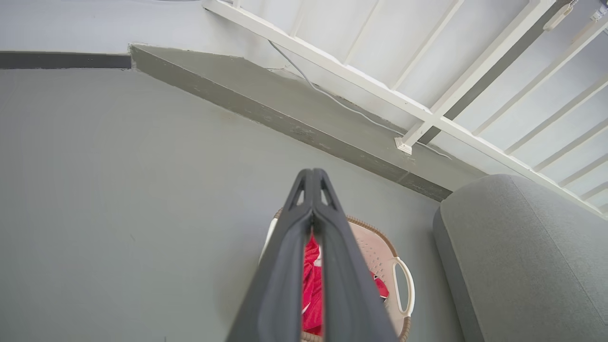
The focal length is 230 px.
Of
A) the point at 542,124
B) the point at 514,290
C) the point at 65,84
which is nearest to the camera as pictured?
the point at 514,290

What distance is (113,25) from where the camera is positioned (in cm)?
60.1

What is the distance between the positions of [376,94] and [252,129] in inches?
17.55

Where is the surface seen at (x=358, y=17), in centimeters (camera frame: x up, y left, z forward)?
(55.1, -21.2, 86.3)

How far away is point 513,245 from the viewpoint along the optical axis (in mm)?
490

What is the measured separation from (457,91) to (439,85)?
0.243 m

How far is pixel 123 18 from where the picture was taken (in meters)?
0.600

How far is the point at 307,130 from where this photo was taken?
2.595ft

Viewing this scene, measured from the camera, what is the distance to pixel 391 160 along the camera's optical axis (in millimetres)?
856

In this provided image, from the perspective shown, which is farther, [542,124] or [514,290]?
[542,124]

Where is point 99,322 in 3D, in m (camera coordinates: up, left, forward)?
(-0.247, 0.315, 0.334)

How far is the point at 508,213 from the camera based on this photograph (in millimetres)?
530

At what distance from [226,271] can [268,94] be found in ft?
1.883

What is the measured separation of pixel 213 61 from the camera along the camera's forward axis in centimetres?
79.5

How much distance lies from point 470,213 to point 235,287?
2.032 feet

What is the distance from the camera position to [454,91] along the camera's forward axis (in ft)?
2.550

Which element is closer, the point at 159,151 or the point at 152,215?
the point at 152,215

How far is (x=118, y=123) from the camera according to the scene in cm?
57.0

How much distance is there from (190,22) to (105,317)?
2.520 feet

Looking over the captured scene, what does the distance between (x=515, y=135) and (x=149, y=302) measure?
1368 mm

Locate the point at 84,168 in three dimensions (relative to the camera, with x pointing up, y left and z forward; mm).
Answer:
(-12, 460, 468)

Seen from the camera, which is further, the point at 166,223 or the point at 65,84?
the point at 65,84

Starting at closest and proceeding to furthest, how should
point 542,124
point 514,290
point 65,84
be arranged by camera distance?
point 514,290 < point 65,84 < point 542,124
